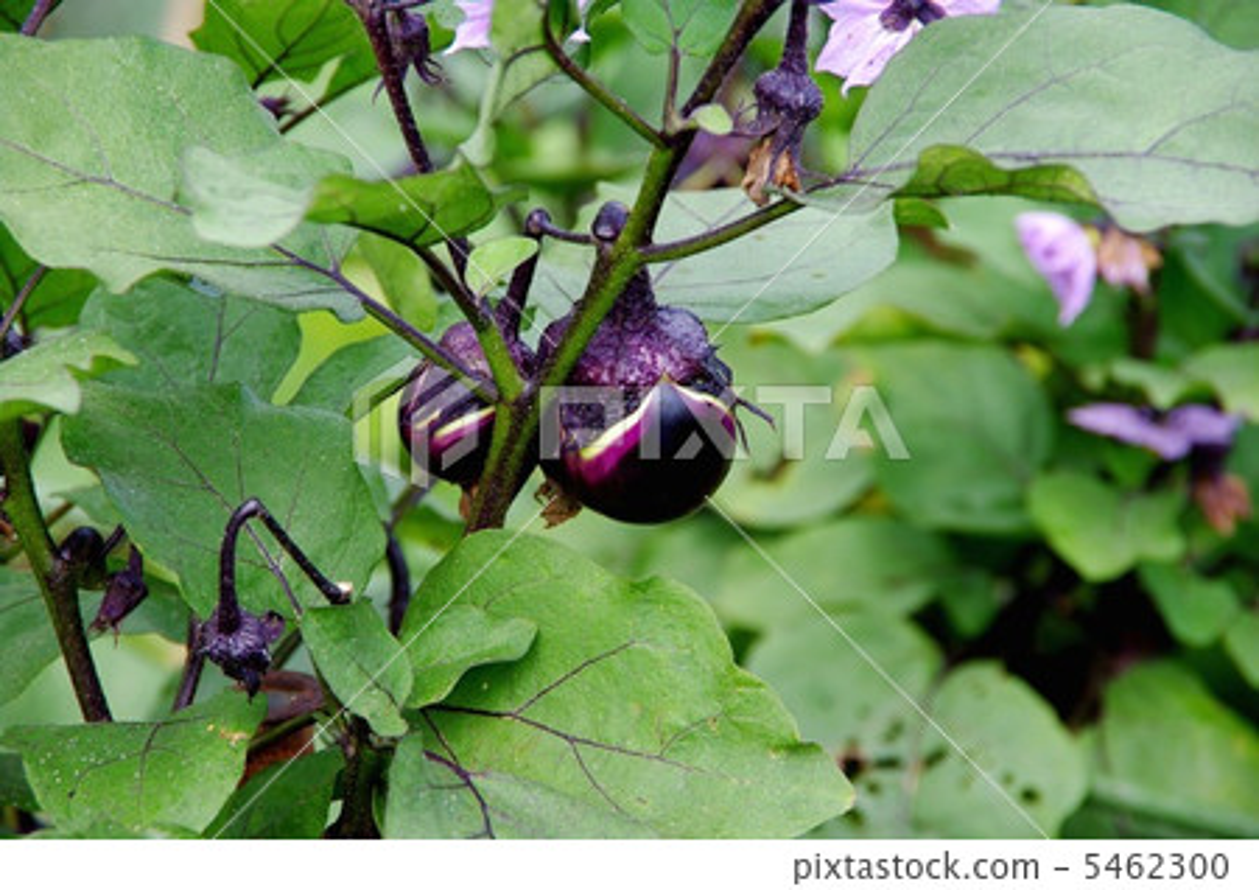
How wide is the unripe small eggplant at pixel (x=642, y=415), for grasping purposes (metres)? A rough figure will do. 0.05m
the flower bud at pixel (x=242, y=645), width
(in metres) A rough figure will do. 0.02m
Estimate depth: the green leaf at pixel (x=597, y=717). (in metres) A rough figure will do. 0.71m
Along the viewing direction, how far away is the unripe small eggplant at pixel (x=642, y=415) (metres)? A rough figure will do. 0.69m
What distance is the flower bud at pixel (x=242, y=645) from the camera at (metres)? A rough figure will do. 0.71m
